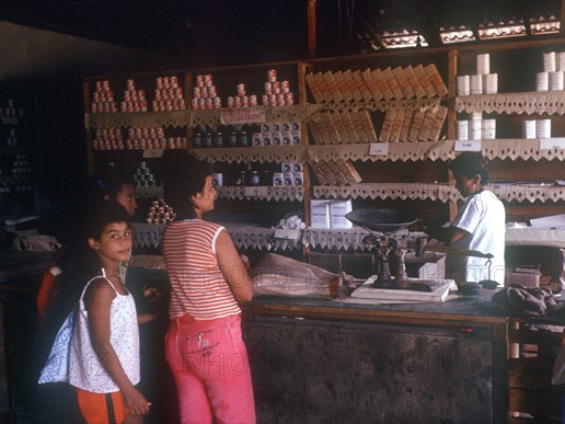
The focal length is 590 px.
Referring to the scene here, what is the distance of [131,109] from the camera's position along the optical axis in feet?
19.7

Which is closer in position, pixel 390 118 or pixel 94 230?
pixel 94 230

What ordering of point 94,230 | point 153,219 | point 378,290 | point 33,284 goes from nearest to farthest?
point 94,230
point 378,290
point 33,284
point 153,219

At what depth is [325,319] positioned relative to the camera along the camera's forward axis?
2.78 m

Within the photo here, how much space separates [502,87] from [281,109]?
1958 mm

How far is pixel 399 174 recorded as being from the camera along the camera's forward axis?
18.1ft

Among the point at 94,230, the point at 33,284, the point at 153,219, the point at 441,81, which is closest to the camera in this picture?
the point at 94,230

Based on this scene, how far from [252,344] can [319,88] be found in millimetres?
2953

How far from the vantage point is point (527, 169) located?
513cm

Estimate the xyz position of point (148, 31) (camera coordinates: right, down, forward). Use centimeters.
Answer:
(-193, -260, 847)

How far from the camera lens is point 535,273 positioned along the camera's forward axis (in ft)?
15.3

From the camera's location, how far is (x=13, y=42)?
6.97m

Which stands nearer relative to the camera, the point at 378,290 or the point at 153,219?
the point at 378,290

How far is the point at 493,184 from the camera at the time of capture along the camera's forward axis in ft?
15.8

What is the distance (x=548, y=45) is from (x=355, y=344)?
327cm

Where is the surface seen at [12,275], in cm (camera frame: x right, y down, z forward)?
(-151, 36, 330)

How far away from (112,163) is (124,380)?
4.61 meters

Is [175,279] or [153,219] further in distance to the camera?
[153,219]

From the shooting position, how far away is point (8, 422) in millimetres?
3406

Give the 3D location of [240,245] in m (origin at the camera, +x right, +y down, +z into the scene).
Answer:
(-0.41, 0.33, 5.74)

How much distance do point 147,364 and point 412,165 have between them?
334cm

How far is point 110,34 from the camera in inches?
328

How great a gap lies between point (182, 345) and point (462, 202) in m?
3.43
